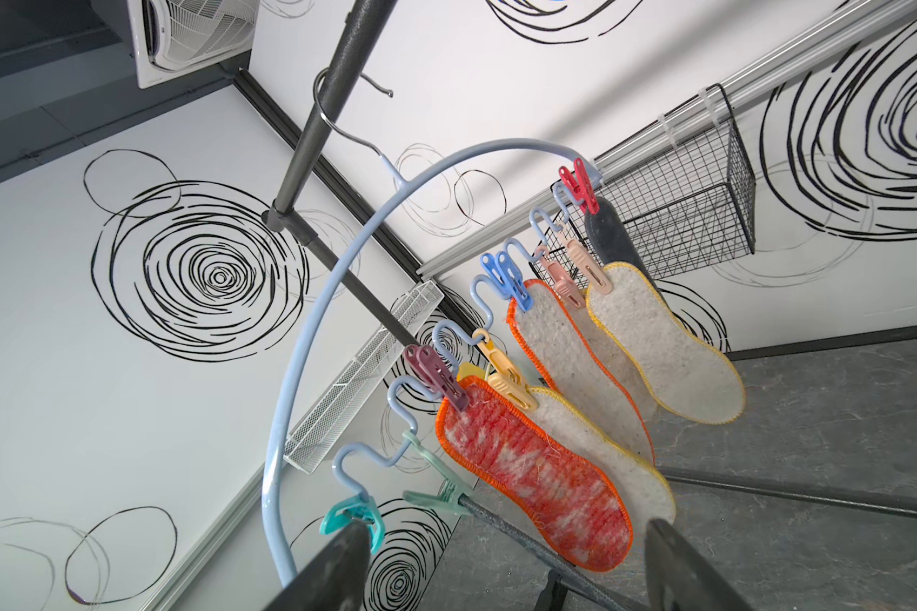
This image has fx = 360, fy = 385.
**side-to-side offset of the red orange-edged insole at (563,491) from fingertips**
39 millimeters to the right

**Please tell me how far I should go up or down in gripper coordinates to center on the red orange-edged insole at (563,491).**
132 millimeters down

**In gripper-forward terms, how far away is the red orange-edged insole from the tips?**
122 millimeters

